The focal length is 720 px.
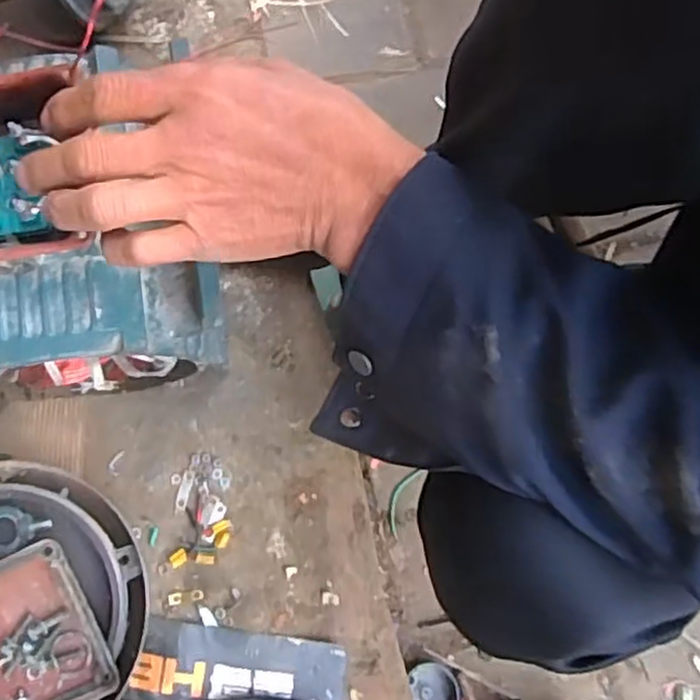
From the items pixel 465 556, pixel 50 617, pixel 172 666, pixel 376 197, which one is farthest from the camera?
pixel 172 666

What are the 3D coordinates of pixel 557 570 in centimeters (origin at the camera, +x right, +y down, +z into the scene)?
(8.9, 10.0, 34.9)

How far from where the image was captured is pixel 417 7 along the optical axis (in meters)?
0.902

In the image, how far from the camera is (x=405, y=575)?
756mm

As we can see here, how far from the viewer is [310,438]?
607 mm

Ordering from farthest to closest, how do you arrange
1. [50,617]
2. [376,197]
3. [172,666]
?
[172,666], [50,617], [376,197]

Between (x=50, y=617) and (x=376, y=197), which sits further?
(x=50, y=617)

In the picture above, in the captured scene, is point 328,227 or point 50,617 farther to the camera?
point 50,617

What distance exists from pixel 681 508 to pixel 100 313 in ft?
0.963

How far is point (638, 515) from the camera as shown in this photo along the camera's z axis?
0.294 metres

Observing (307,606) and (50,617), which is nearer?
(50,617)

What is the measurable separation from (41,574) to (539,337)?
1.195 ft

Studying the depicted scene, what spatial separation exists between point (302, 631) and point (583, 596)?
0.959 ft

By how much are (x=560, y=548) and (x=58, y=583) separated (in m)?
0.321

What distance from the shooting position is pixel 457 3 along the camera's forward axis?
907 mm

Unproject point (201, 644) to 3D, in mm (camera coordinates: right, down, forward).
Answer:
(-119, 229, 546)

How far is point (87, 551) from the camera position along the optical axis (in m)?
0.486

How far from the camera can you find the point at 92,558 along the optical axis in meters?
0.487

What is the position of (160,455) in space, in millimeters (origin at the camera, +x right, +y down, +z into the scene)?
(-160, 88, 574)

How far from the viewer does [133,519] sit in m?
0.556

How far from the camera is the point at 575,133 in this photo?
10.33 inches

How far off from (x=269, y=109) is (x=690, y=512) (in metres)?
0.224

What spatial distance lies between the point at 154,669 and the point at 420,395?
1.168 ft
